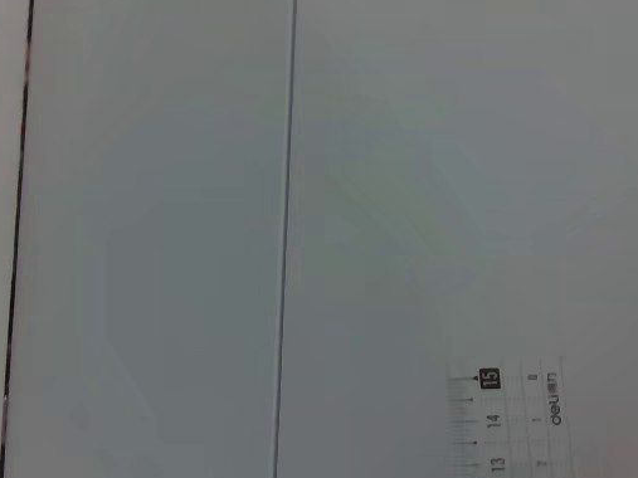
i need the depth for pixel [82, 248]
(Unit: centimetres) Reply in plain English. Roughly 62.8 centimetres.
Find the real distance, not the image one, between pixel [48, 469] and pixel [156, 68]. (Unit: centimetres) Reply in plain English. 34.9 centimetres or so.
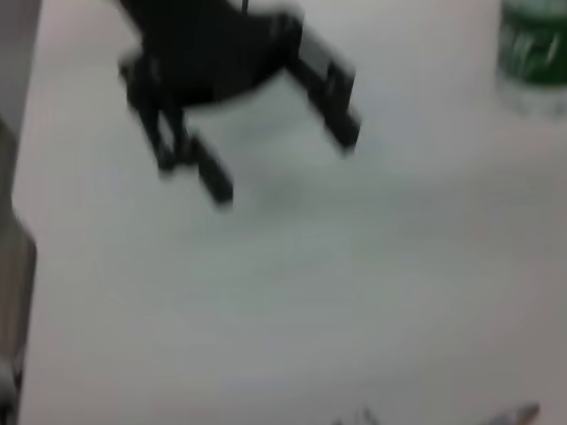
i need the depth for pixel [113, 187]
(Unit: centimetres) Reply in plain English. Roughly 41.4 centimetres.
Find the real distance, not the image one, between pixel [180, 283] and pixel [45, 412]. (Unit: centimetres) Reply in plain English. 9.4 centimetres or so.
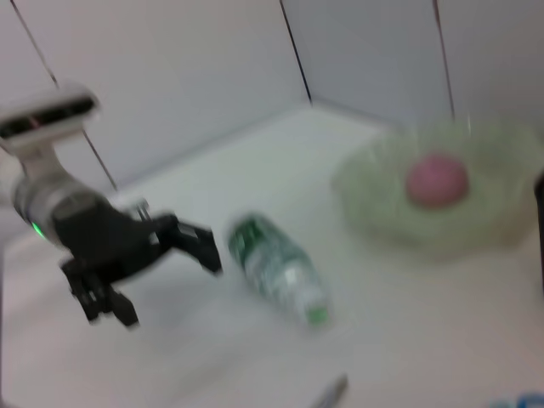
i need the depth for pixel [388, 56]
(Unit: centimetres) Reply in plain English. Roughly 70.6 centimetres.
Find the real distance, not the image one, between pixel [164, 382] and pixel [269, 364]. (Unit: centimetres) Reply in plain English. 9.8 centimetres or so.
